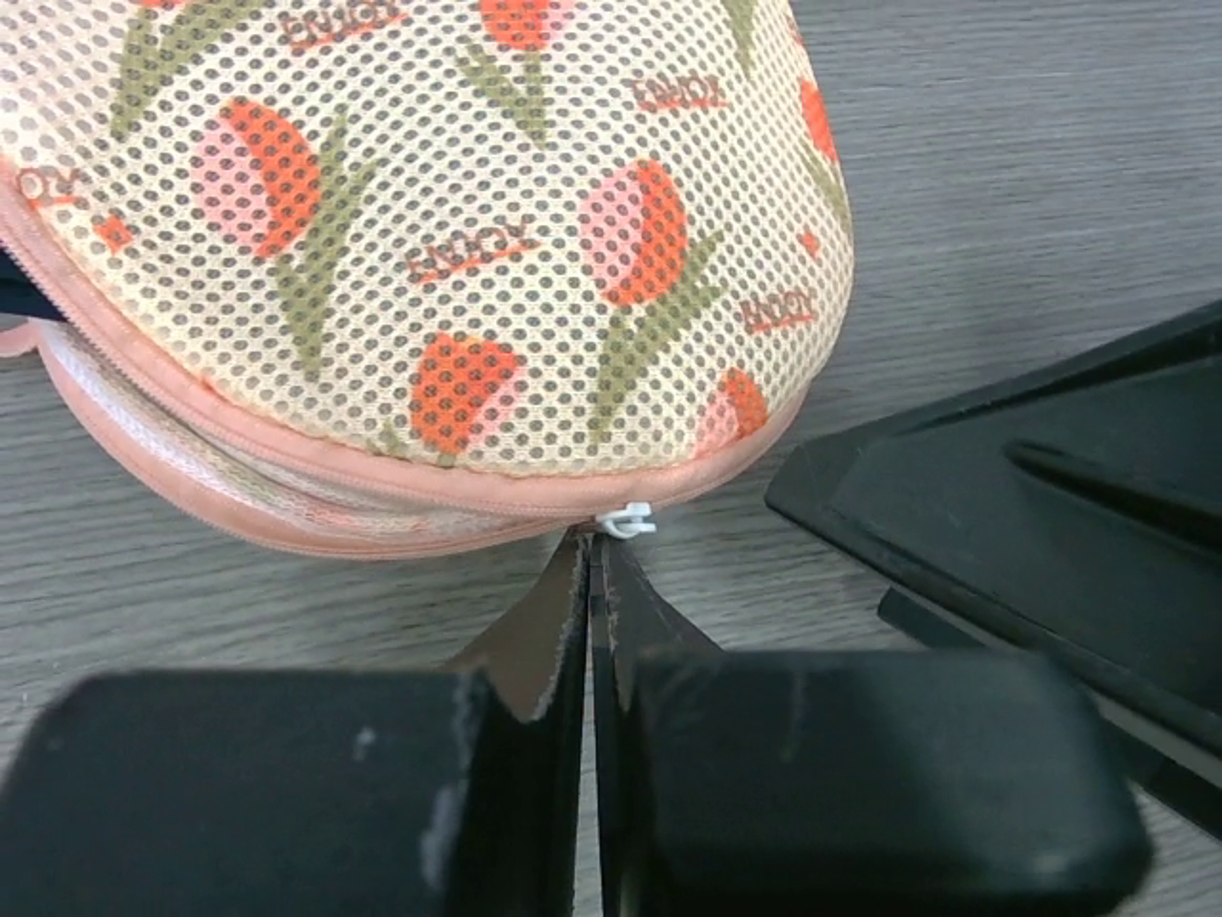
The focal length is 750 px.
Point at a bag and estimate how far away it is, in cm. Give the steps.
Location: (417, 277)
Opposite edges: (33, 278), (850, 278)
Apparent size = 850 - 33 = 817 px
Real size ≈ 15.1 cm
Distance from the camera = focal length × real size / apparent size = 750 × 15.1 / 817 = 13.9 cm
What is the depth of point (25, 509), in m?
0.167
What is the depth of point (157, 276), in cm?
12.0
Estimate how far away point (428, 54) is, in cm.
13.5
